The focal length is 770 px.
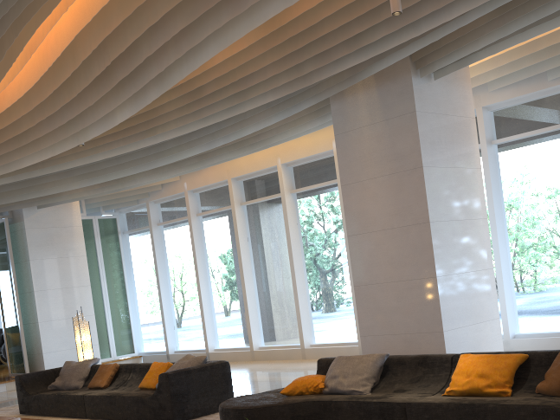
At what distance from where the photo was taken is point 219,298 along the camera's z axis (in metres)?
15.5

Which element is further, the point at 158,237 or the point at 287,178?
the point at 158,237

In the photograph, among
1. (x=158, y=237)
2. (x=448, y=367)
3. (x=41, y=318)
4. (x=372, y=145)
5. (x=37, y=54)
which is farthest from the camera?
(x=158, y=237)

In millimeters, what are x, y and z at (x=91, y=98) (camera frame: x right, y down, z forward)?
(-2111, -1235, 8978)

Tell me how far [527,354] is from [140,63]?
15.8 feet

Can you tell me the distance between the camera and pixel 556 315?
10.3 meters

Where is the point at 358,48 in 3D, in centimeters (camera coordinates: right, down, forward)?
(80, -160, 792)

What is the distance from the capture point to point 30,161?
11.1 metres

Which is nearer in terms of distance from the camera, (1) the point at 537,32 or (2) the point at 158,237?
(1) the point at 537,32

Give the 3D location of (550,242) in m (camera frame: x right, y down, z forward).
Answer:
(3.71, 0.43, 10.36)

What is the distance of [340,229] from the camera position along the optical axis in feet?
43.1

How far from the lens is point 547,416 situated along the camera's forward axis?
5.11m

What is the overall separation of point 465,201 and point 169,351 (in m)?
9.18

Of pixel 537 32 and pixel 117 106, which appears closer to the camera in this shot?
pixel 537 32

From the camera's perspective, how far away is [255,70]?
869cm

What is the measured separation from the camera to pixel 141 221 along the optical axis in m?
17.4

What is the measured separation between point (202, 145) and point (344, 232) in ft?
9.10

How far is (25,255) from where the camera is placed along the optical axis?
51.2 ft

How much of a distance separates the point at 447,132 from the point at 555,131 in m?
2.10

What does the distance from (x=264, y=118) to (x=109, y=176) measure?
4044mm

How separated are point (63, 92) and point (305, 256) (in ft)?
19.2

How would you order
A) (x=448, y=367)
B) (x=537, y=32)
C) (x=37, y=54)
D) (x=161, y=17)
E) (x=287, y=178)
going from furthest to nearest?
(x=287, y=178) > (x=37, y=54) > (x=537, y=32) > (x=161, y=17) > (x=448, y=367)

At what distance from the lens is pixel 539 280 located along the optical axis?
412 inches
